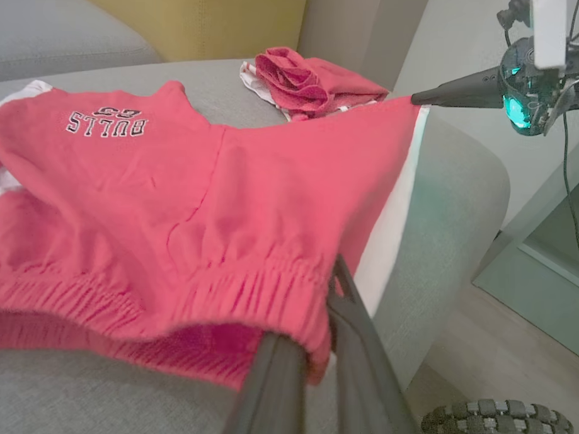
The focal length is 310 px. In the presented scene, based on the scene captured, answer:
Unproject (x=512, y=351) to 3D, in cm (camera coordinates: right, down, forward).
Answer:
(56.7, 34.2, 71.0)

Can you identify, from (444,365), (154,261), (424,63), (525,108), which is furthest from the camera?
(424,63)

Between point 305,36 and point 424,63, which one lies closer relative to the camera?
point 305,36

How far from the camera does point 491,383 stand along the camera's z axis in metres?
0.637

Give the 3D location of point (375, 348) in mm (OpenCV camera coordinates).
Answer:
(18, 28, 64)

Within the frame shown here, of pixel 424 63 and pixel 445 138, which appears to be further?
pixel 424 63

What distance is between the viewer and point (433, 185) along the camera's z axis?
385 millimetres

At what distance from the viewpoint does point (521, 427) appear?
0.348 meters

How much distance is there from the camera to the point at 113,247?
0.515 feet

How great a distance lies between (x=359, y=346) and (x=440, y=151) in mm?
476

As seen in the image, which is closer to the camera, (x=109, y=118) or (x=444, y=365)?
(x=109, y=118)

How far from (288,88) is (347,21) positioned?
0.467 metres

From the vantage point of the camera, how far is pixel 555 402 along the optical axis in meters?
0.628

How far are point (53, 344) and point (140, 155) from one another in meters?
0.143

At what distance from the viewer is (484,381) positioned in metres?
0.643

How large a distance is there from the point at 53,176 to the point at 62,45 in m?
0.467

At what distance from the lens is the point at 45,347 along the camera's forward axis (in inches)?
6.26

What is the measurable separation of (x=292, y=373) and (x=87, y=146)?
0.258m

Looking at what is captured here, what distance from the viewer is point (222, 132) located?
11.18 inches

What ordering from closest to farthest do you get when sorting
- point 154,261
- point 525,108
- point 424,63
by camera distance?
1. point 154,261
2. point 525,108
3. point 424,63

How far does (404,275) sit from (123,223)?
0.218 metres

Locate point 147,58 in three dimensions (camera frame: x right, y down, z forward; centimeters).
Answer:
(-28.3, -31.8, 64.7)

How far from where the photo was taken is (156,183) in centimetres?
22.1
